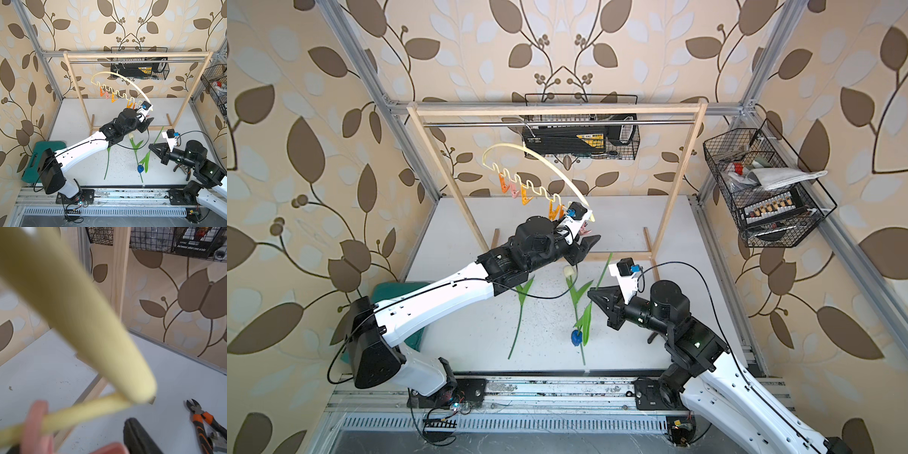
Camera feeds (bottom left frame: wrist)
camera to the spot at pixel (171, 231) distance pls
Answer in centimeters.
around 34.7 cm

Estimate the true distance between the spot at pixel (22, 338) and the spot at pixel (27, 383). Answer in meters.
around 0.186 m

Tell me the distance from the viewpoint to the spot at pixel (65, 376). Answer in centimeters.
around 48.2 cm

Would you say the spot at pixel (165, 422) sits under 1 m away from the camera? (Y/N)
Y

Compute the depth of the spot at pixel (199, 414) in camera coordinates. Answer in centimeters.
around 43.0 cm

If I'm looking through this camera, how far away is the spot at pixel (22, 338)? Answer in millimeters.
around 547 mm

